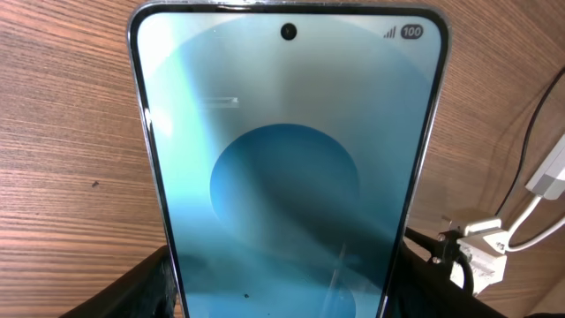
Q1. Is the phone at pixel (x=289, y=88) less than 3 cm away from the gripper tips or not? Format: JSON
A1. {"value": false}

